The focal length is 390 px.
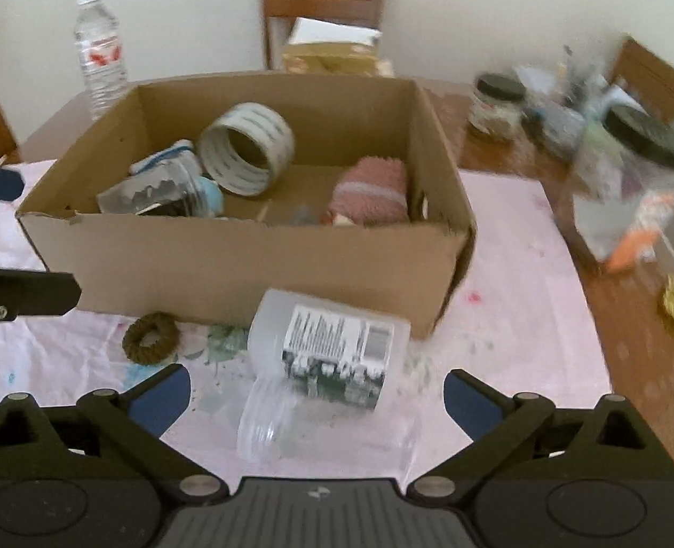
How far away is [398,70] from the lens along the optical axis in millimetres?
1219

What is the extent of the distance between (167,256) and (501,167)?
392 mm

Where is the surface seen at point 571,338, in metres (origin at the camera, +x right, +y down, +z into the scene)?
(0.188, 0.051, 0.277)

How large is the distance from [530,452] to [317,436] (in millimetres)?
176

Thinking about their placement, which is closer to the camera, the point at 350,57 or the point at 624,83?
the point at 350,57

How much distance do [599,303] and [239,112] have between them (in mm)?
368

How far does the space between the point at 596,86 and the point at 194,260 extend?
0.499 m

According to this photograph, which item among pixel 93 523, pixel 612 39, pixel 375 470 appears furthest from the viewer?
pixel 612 39

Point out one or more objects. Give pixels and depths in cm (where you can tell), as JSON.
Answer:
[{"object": "printed black-and-white label", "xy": [332, 349], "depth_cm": 20.0}, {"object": "brown wooden table", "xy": [651, 367], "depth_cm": 25.8}, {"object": "pale pink patterned cloth", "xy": [519, 296], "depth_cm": 30.5}, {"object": "small brown knitted ring", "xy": [151, 338]}]

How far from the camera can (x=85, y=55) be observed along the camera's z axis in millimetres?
406

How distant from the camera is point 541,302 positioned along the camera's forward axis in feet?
0.988

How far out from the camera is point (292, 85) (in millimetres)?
350

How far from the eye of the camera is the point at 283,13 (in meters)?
1.056

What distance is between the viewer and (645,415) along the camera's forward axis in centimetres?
22.9

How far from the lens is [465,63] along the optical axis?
1.174m

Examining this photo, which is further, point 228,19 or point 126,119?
point 228,19

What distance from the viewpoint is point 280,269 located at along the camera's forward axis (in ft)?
0.718

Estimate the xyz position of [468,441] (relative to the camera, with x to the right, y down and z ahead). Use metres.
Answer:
(0.083, 0.104, 0.224)
